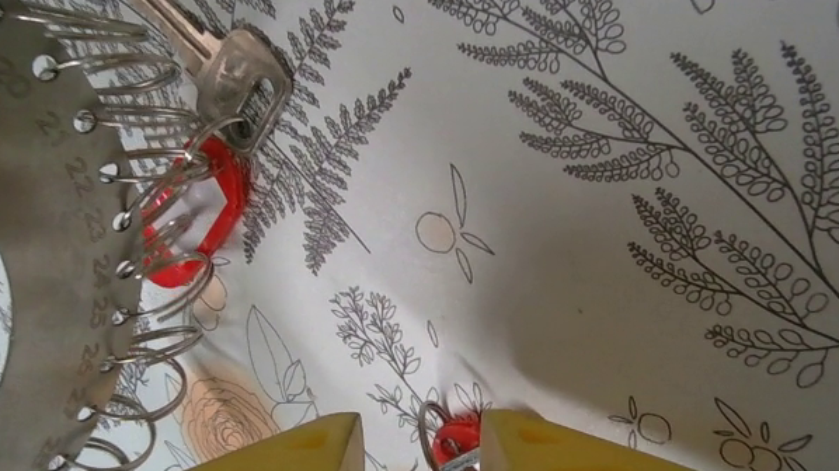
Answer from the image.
Gripper direction (vertical, image) to get closer to the wallpaper: up.
On the horizontal axis of the image, the wallpaper is positioned relative to the gripper on the right.
Vertical direction of the wallpaper from the key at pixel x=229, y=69 in the frame: down
The sideways direction that takes the gripper toward the key is left.
